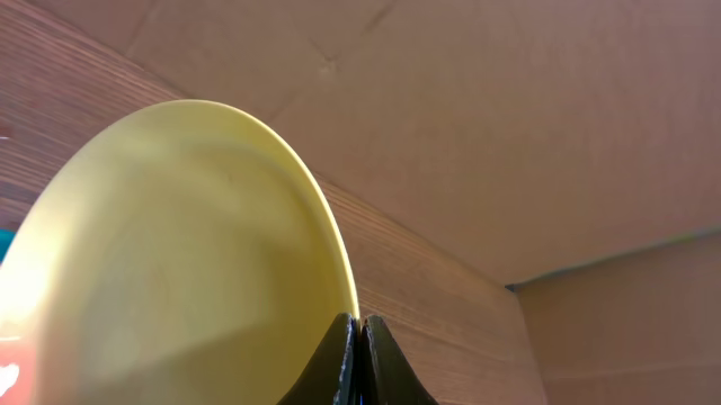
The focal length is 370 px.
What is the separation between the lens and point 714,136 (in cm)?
43.8

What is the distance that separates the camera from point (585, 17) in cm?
32.3

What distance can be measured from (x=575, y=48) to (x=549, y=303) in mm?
541

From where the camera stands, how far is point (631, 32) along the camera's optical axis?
33.5 cm

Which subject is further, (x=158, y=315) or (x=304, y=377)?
(x=158, y=315)

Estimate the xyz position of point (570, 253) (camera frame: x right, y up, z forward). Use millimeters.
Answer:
(391, -97, 666)

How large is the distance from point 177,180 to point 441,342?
47.8cm

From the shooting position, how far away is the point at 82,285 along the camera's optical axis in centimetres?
14.8

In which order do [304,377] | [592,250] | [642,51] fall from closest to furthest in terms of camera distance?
[304,377] → [642,51] → [592,250]

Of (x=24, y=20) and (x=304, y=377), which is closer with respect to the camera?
(x=304, y=377)

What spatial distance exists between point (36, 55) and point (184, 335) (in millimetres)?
288

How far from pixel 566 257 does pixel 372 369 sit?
727 millimetres

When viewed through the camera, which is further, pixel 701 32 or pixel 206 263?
pixel 701 32

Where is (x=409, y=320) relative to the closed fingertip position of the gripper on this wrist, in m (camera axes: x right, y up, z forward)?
(0.070, -0.125, 0.394)

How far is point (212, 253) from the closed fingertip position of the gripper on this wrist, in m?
0.066

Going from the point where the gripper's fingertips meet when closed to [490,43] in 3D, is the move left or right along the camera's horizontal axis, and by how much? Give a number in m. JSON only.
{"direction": "right", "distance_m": 0.126}

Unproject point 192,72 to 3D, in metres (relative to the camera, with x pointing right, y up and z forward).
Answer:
(-0.164, 0.128, 0.360)

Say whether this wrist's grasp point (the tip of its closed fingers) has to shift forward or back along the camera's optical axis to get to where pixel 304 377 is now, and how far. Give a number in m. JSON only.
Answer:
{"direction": "back", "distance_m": 0.032}

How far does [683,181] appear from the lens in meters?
0.503

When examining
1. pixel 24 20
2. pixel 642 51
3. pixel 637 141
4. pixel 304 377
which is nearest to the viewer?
pixel 304 377

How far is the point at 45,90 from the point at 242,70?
0.514 ft

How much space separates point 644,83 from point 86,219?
1.614 feet

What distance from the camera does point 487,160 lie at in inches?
18.45

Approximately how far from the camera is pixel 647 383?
1.981 feet

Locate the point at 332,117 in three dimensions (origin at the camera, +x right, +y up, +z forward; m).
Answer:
(-0.027, 0.094, 0.411)

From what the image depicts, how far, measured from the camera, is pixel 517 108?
403 mm

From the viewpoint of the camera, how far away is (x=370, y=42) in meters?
0.339
